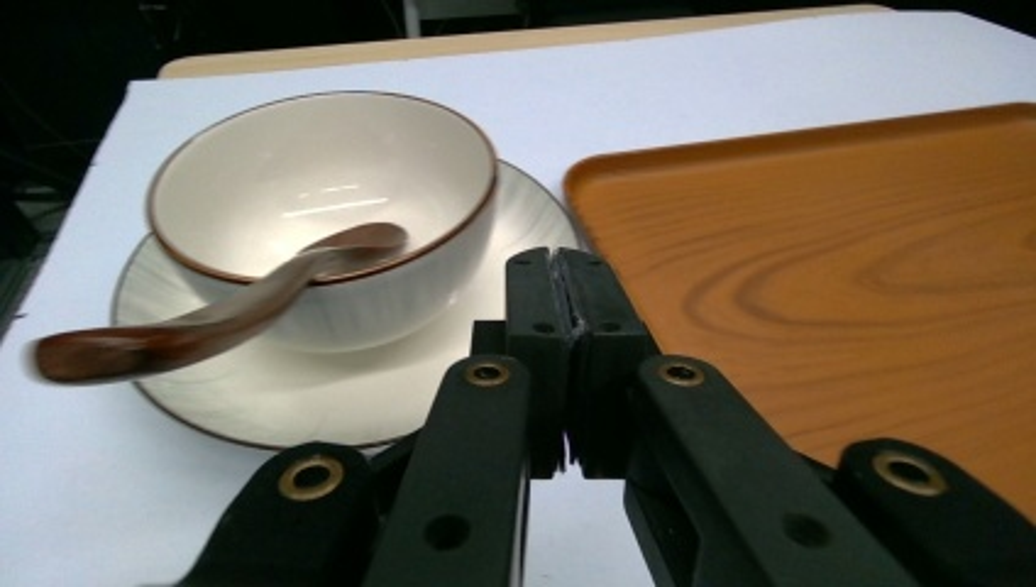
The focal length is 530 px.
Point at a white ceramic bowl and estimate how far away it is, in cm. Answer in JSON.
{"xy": [321, 165], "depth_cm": 22.1}
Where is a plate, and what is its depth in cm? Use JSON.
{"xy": [272, 397], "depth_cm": 18.7}
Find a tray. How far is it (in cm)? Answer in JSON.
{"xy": [817, 250], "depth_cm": 27.0}
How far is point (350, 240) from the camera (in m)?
0.21
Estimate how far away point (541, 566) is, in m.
0.16
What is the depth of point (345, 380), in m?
0.20
